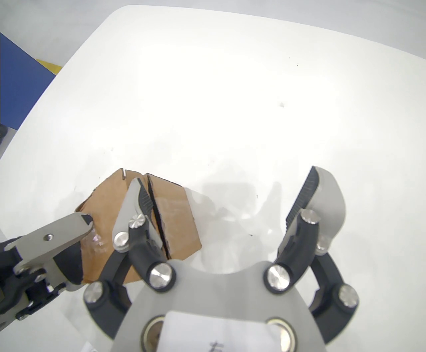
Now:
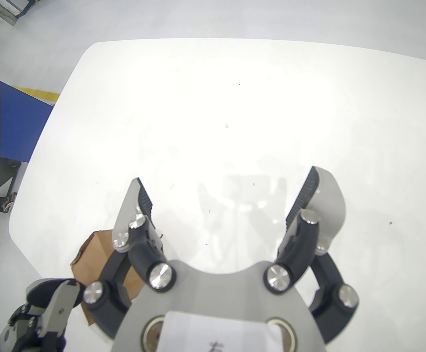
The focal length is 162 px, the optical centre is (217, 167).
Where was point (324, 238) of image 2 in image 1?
on the gripper
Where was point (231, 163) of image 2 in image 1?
[289, 144]
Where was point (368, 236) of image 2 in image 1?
out of view
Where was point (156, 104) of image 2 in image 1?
[198, 72]
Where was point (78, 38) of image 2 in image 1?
[92, 14]
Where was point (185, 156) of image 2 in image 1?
[231, 131]
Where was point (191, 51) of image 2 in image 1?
[244, 24]
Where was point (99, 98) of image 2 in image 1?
[126, 58]
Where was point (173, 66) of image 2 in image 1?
[222, 36]
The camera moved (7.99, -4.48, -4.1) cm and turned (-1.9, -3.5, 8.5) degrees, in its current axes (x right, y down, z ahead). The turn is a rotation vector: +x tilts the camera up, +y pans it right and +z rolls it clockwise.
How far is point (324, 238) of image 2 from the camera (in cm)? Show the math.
Same point in image 1: it moves with the camera, so can't triangulate
Estimated depth: about 7.8 cm
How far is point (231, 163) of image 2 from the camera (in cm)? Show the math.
Same point in image 1: (289, 144)
Lens distortion: small
With the camera's turn undone = (289, 144) rotated by (1.9, 3.5, -8.5) degrees = (297, 126)
Parallax in x = 297 - 231 = 66 px
Pixels from centre = 297 - 217 = 80 px
Depth = (focal length * move right - pixels from centre * move ahead) / parallax = (162 * 7.99 - 80 * (-4.1)) / 66 = (1294.38 - (-328)) / 66 = 1622.38 / 66 = 24.6 cm
